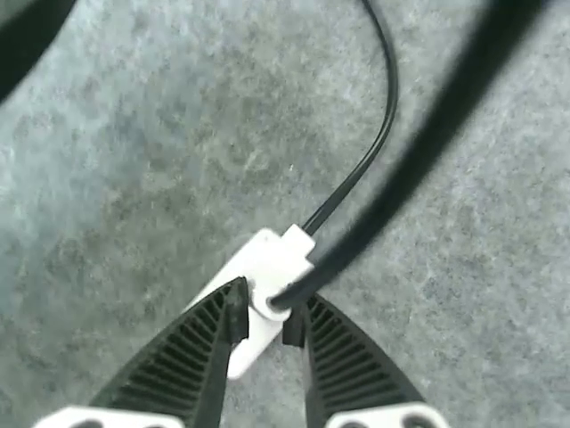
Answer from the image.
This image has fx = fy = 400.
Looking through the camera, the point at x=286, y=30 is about 5.8 inches away.
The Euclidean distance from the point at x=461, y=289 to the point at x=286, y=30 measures 4.7 inches.
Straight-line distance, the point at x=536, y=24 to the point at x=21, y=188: 7.9 inches.
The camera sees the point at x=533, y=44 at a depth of 6.0 inches.
